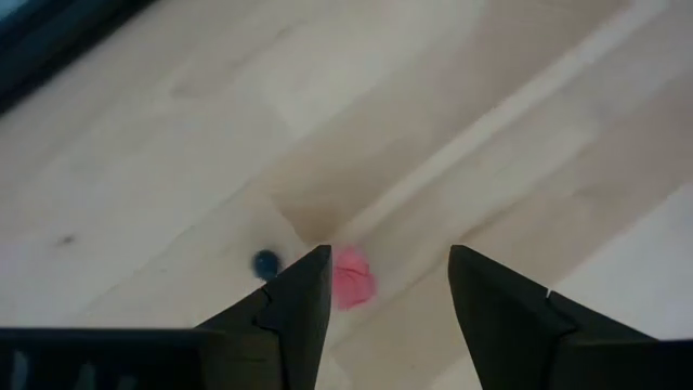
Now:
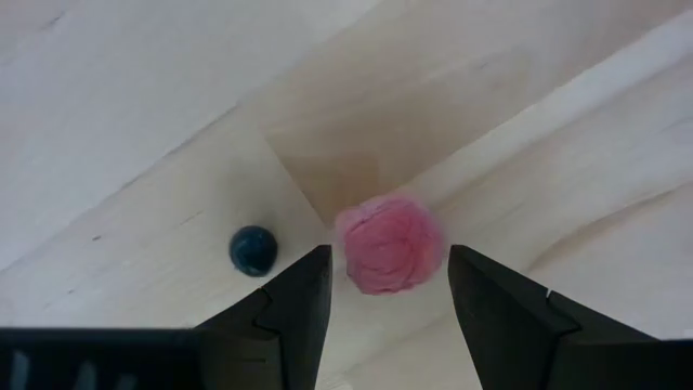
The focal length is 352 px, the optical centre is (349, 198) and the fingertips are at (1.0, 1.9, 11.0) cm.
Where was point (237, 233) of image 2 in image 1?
[255, 255]
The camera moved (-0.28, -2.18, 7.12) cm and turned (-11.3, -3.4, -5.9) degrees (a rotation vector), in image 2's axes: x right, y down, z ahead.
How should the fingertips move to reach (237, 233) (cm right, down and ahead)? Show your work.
In image 1: (255, 255)
Lens distortion: small
With the camera's turn undone = (255, 255) rotated by (11.3, 3.4, 5.9) degrees = (276, 176)
Parallax in y = 176 − 233 = -57 px
Pixels from centre = 176 − 198 = -22 px
Depth = (focal length × move down − pixels from centre × move ahead) / parallax = (352 × (-2.18) − (-22) × 7.12) / (-57) = (-767.36 − (-156.64)) / (-57) = -610.72 / (-57) = 10.7 cm
Right of the camera = (x − centre x) × depth / focal length = (237 − 349) × 10.7 / 352 = -3.4 cm
Down from the camera = (y − centre y) × depth / focal length = (233 − 198) × 10.7 / 352 = 1.1 cm
Offset = (right, down, depth) − fingertips = (-3.4, 1.1, 10.7) − (1.0, 1.9, 11.0) = (-4.4, -0.8, -0.3) cm
Would closing now pinch that exact spot? maybe
